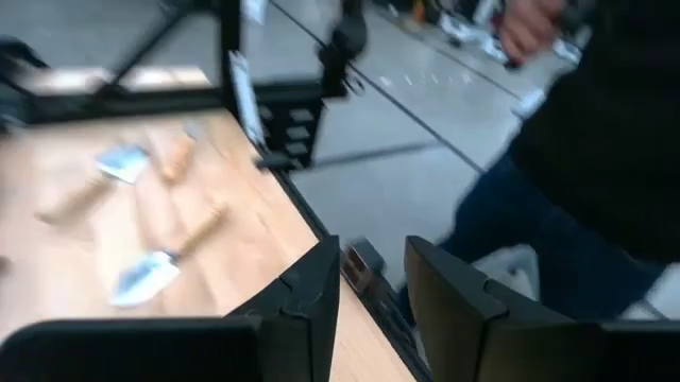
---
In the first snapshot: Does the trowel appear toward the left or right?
Left

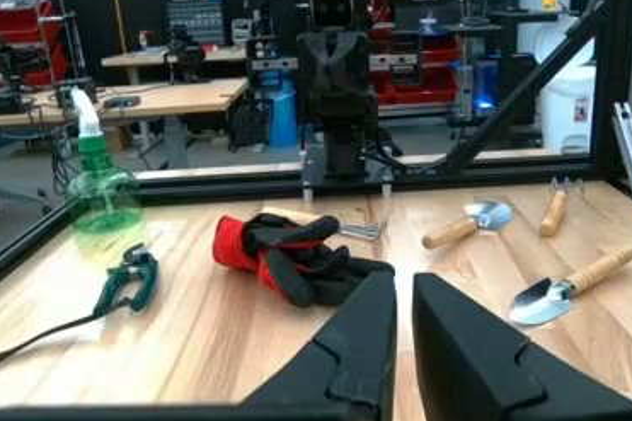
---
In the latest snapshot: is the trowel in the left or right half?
Right

